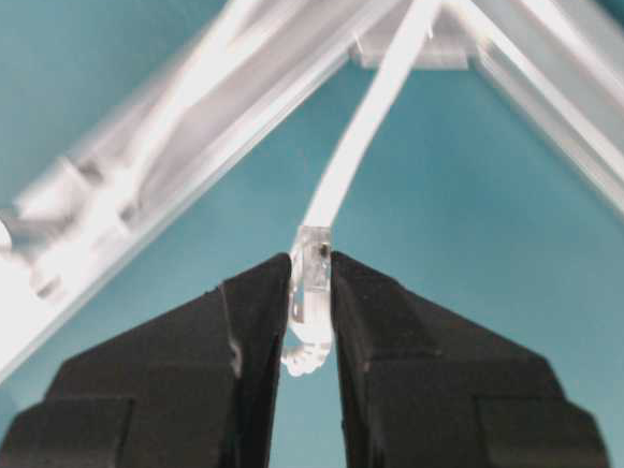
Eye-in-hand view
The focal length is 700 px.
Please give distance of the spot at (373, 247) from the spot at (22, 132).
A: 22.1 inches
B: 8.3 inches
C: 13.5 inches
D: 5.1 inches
D
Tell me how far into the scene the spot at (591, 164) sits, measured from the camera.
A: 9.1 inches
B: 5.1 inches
A
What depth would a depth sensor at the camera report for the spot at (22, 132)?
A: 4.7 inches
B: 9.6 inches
B
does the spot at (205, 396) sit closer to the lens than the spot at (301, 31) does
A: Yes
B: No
A
